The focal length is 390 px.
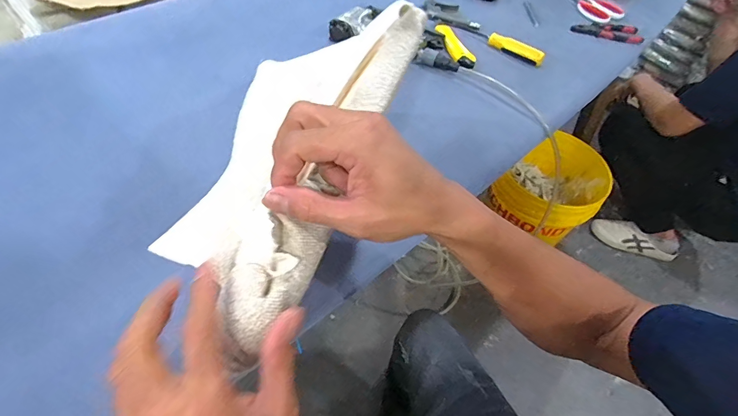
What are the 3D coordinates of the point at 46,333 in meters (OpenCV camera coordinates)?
(-0.324, 0.126, 0.392)

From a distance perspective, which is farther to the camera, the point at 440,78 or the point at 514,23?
the point at 514,23

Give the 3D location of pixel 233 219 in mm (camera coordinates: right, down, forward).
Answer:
(-104, 9, 300)

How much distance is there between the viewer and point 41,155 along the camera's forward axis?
0.514 metres

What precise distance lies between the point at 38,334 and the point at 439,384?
0.517 metres

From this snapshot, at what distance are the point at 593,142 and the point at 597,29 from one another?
667mm

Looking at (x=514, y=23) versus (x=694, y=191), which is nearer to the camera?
(x=514, y=23)

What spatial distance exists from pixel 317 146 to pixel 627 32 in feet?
3.029

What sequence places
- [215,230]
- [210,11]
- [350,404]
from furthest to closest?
[350,404], [210,11], [215,230]

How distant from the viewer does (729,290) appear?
1.353m

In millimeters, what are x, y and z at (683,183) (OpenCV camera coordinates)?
(1135, -88, 1407)

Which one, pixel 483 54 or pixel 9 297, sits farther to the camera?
pixel 483 54

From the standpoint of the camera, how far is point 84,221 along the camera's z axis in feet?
1.558

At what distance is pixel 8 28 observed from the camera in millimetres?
1711

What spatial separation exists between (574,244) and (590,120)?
444mm

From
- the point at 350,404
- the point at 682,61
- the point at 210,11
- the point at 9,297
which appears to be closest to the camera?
the point at 9,297

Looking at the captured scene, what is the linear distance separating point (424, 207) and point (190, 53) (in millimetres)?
641

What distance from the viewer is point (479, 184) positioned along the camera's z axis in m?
0.625

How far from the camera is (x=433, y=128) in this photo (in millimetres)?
655

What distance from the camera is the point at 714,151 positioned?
126.1cm

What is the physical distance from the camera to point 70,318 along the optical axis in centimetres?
40.6

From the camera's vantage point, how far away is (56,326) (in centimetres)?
39.9

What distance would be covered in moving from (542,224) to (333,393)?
75.3 centimetres
